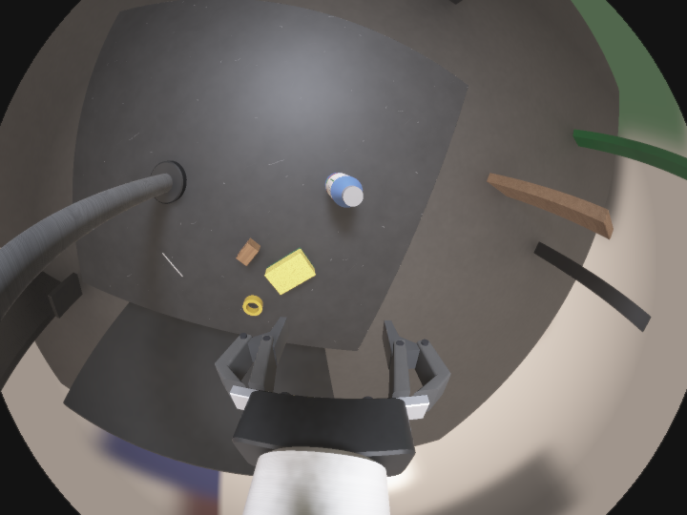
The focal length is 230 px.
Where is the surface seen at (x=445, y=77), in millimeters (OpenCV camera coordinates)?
(232, -410, 372)

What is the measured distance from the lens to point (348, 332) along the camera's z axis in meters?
0.621

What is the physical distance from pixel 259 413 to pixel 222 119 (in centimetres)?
47.0

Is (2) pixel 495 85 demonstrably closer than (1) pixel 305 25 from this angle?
No

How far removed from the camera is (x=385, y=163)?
0.443 metres

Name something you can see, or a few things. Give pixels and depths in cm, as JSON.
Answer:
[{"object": "block", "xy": [248, 252], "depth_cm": 43.5}, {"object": "sponge", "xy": [290, 271], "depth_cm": 46.7}, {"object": "bottle", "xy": [348, 194], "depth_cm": 32.1}]

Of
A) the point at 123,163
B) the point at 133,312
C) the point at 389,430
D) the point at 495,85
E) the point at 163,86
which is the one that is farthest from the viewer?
the point at 495,85

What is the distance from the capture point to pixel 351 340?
63.8 centimetres

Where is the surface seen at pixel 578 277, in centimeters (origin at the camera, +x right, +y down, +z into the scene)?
(214.2, 17.8, 128.8)

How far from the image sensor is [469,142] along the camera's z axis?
4.109ft

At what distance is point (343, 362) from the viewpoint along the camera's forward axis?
1.885 meters

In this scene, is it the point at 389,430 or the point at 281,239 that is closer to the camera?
the point at 389,430

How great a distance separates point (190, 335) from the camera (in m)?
0.752

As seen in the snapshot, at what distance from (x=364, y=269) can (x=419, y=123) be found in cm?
35.9

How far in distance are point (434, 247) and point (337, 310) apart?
1192 millimetres

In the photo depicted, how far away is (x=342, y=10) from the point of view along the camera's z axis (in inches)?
30.10

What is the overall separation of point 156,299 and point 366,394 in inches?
93.34

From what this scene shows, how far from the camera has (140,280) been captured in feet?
1.424
